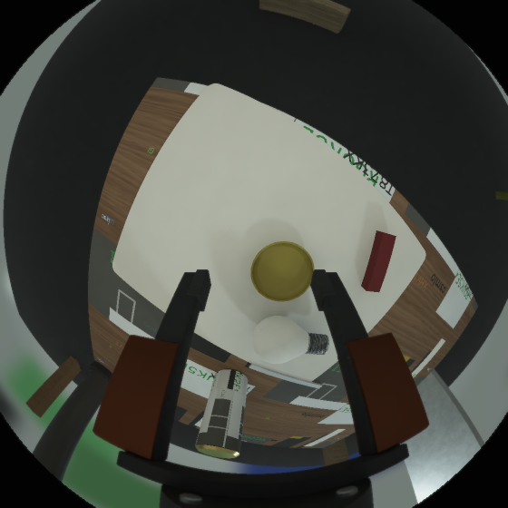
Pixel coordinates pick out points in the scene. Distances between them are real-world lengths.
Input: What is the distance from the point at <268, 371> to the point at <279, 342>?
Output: 11.4 cm
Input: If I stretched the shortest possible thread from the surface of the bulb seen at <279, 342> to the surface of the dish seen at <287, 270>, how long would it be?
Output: 1.6 cm
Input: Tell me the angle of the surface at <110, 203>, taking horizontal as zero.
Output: 0°
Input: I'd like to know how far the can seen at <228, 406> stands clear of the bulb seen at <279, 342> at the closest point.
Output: 7.7 cm
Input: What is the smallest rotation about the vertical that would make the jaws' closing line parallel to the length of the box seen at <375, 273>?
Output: 82°
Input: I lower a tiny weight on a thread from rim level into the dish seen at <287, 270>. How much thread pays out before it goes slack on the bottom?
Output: 0.8 cm
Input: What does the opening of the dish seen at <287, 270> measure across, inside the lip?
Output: 6.2 cm
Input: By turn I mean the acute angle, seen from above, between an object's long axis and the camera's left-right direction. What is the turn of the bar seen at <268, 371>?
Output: 29°
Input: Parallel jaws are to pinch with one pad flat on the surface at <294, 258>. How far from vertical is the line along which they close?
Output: 0°
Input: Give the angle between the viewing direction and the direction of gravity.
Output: 15°
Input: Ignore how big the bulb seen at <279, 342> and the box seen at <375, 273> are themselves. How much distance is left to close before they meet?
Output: 6.8 cm
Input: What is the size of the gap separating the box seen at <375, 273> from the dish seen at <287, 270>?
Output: 6.7 cm
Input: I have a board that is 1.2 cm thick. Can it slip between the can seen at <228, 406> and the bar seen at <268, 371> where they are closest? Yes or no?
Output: yes
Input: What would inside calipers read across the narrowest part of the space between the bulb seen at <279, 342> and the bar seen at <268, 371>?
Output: 5.4 cm
